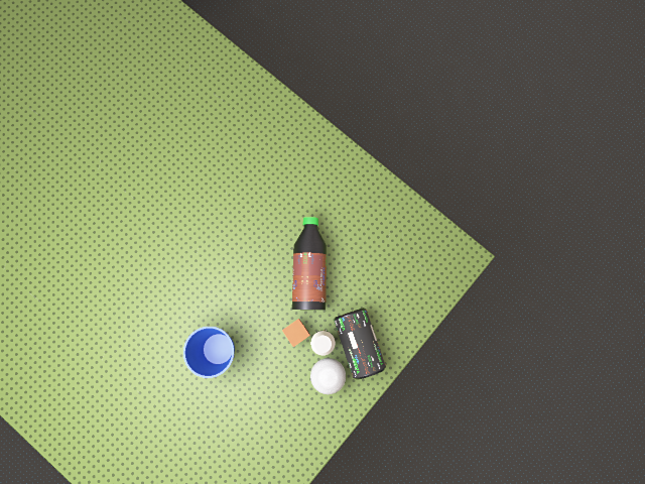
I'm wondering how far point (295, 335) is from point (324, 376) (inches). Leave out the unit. 3.7
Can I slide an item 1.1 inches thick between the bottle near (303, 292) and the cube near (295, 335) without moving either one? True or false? false
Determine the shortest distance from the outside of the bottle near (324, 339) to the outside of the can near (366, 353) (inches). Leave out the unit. 0.4
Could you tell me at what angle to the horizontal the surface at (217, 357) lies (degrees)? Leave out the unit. 1
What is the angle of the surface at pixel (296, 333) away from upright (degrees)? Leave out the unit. 90
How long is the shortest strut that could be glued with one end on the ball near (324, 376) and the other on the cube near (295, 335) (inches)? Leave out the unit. 1.9
